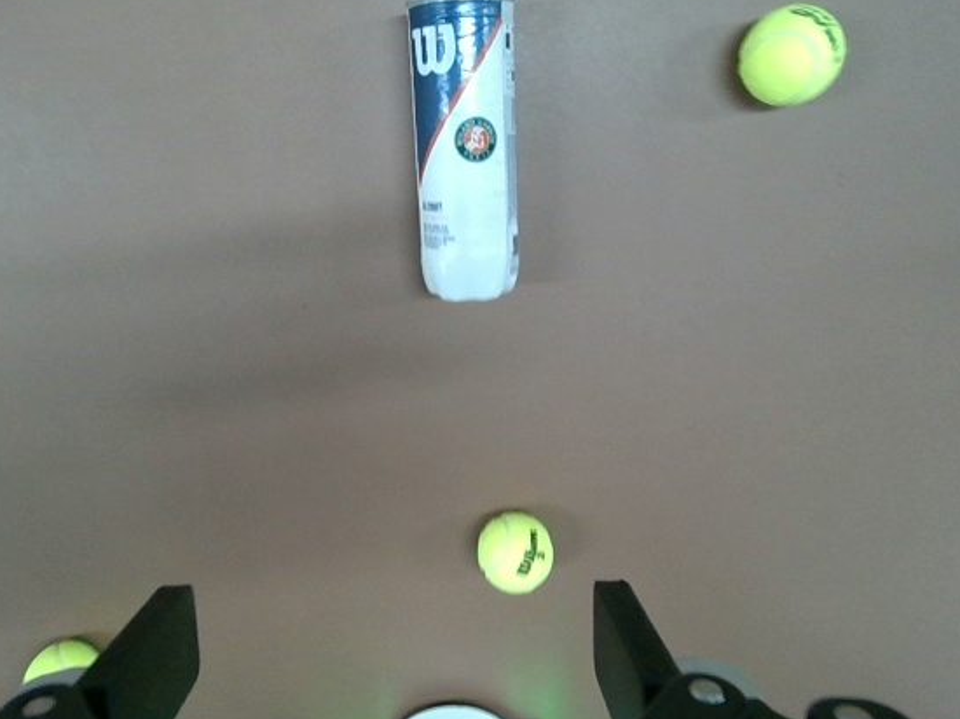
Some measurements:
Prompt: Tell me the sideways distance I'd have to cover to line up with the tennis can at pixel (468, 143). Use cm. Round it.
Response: 3 centimeters to the right

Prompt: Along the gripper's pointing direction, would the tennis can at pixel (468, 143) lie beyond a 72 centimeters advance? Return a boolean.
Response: false

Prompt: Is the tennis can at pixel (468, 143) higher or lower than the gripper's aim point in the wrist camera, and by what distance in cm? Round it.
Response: 16 centimeters up

